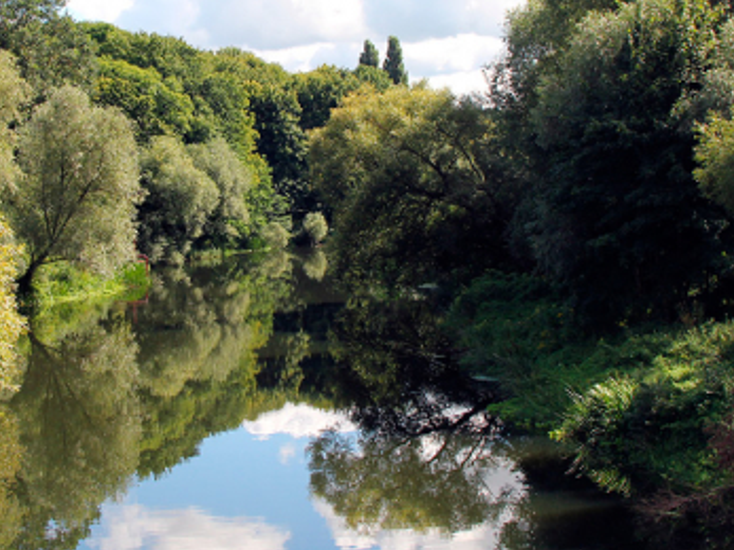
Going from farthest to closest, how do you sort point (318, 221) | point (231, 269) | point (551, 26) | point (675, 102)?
point (318, 221), point (231, 269), point (551, 26), point (675, 102)

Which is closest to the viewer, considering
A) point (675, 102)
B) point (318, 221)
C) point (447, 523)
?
point (447, 523)

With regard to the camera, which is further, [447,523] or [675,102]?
[675,102]

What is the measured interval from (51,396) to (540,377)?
39.5ft

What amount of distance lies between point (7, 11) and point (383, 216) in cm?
2427

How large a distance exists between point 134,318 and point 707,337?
967 inches

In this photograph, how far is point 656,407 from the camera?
613 inches

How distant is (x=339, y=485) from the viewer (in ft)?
54.3

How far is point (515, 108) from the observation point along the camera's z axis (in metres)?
30.8

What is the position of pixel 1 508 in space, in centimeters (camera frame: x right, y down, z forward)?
(-611, 391, 1479)

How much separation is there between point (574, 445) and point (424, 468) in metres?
2.71

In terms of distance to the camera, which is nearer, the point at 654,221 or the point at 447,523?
the point at 447,523

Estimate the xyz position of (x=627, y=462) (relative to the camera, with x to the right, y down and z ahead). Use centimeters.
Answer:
(417, 301, 1556)

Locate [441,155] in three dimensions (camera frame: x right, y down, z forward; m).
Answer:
(2.64, -4.37, 33.22)

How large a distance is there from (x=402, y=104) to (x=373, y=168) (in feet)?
14.2

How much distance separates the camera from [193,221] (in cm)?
5819

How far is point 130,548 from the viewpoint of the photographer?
44.6ft

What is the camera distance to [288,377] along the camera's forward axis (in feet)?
86.1

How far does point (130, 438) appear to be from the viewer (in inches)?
772

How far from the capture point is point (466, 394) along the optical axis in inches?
904

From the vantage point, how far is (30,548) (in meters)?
13.4

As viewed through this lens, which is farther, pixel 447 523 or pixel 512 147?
pixel 512 147

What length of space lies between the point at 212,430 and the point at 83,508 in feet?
18.9
